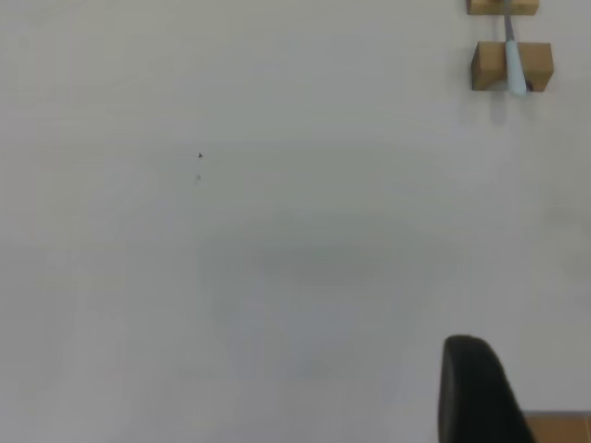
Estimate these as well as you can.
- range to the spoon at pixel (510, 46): 21.4in
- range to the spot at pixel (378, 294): 19.5in
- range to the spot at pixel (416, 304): 19.3in
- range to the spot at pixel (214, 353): 18.9in
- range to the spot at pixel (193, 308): 19.5in
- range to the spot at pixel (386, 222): 20.5in
